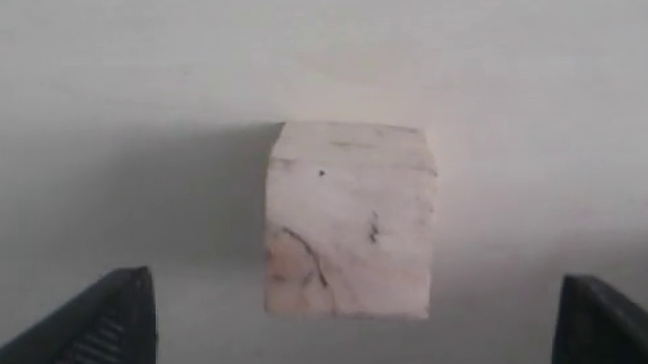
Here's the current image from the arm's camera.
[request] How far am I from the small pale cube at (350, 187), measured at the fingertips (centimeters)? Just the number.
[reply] 4.0
